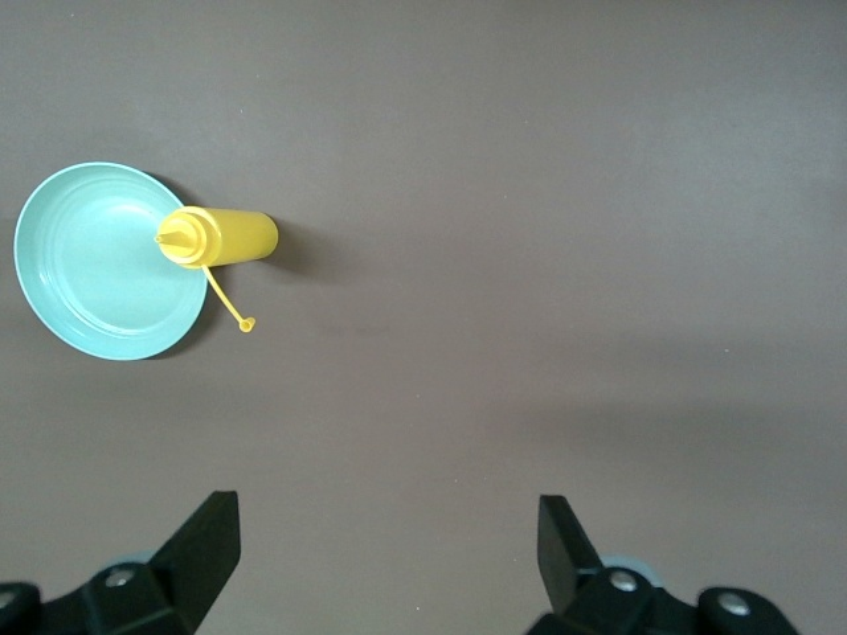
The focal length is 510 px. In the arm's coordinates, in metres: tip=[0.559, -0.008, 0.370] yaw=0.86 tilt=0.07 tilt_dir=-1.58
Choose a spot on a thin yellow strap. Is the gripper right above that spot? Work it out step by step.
Thin yellow strap: pixel (245, 323)
Spot straight below the gripper: (432, 319)
Gap right in the image ≈ -0.149 m
Gap up in the image ≈ 0.017 m
Image right, in the arm's axes = (cos(yaw), sin(yaw)) = (cos(0.86), sin(0.86)) = (0.652, 0.758)
Image up, in the arm's axes = (-sin(yaw), cos(yaw)) = (-0.758, 0.652)
Move = gap right × image right + gap up × image up = -0.149 × (0.652, 0.758) + 0.017 × (-0.758, 0.652) = (-0.110, -0.102) m
Goal = tip + move = (0.559, -0.008) + (-0.110, -0.102) = (0.449, -0.110) m
Length of the move = √((-0.110)² + (-0.102)²) = 0.150 m
Lined up (within 0.02 m)? 0.150 ≥ 0.02, so no
